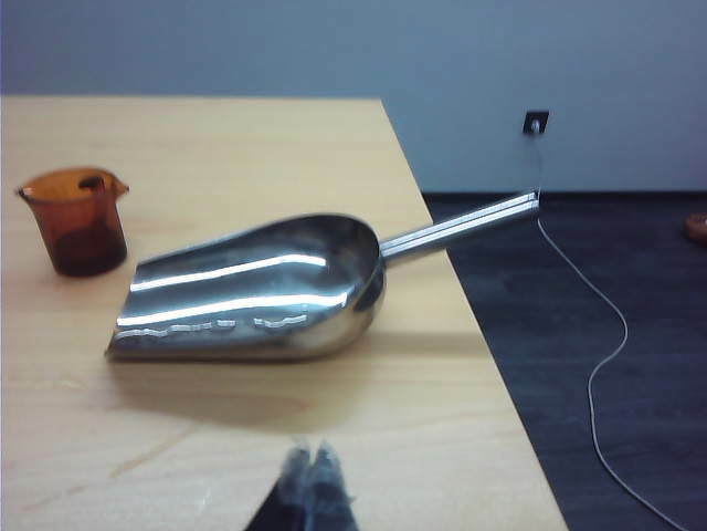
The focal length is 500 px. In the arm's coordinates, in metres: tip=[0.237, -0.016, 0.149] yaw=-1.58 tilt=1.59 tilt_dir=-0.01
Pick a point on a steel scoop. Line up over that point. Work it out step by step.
Steel scoop: pixel (255, 290)
Spot straight below the gripper: below the image
Offset right in the image ≈ -0.060 m
Offset up in the image ≈ 0.200 m
Image right, in the arm's axes = (cos(yaw), sin(yaw)) = (cos(-1.58), sin(-1.58)) = (-0.009, -1.000)
Image up, in the arm's axes = (-sin(yaw), cos(yaw)) = (1.000, -0.009)
Move = offset right × image right + offset up × image up = -0.060 × (-0.009, -1.000) + 0.200 × (1.000, -0.009) = (0.201, 0.058) m
Goal = tip + move = (0.237, -0.016) + (0.201, 0.058) = (0.438, 0.042) m
Distance to move = √(0.201² + 0.058²) = 0.209 m
Lined up before the move (within 0.02 m)? 0.209 ≥ 0.02, so no
